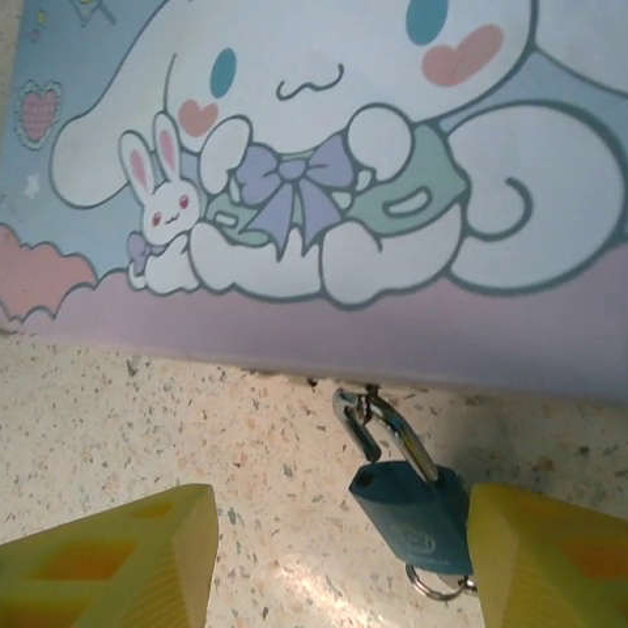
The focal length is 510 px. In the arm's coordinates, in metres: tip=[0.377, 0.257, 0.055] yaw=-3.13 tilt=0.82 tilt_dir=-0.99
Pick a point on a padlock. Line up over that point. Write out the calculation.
Padlock: at (411, 513)
Where the gripper would land: (378, 499)
Gap right in the picture ≈ 0.006 m
Gap up in the picture ≈ -0.002 m
Picture right, in the arm's axes = (cos(yaw), sin(yaw)) = (cos(-3.13), sin(-3.13)) = (-1.000, -0.012)
Picture up, in the arm's axes = (-sin(yaw), cos(yaw)) = (0.012, -1.000)
Move = gap right × picture right + gap up × picture up = 0.006 × (-1.000, -0.012) + (-0.002) × (0.012, -1.000) = (-0.006, 0.002) m
Target = tip + move = (0.377, 0.257) + (-0.006, 0.002) = (0.371, 0.259) m
Distance to move = √((-0.006)² + 0.002²) = 0.006 m
Lined up to begin with (within 0.02 m)? 0.006 < 0.02, so yes
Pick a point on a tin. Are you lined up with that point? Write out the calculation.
Tin: at (346, 196)
Where the gripper would land: (378, 499)
Gap right in the picture ≈ 0.020 m (measured in the arm's xy plane; from this camera angle, the point appears left of the landing spot)
Gap up in the picture ≈ 0.044 m
Picture right, in the arm's axes = (cos(yaw), sin(yaw)) = (cos(-3.13), sin(-3.13)) = (-1.000, -0.012)
Picture up, in the arm's axes = (-sin(yaw), cos(yaw)) = (0.012, -1.000)
Move = gap right × picture right + gap up × picture up = 0.020 × (-1.000, -0.012) + 0.044 × (0.012, -1.000) = (-0.019, -0.044) m
Target = tip + move = (0.377, 0.257) + (-0.019, -0.044) = (0.358, 0.213) m
Distance to move = √((-0.019)² + (-0.044)²) = 0.048 m
Lined up (within 0.02 m)? 0.048 ≥ 0.02, so no
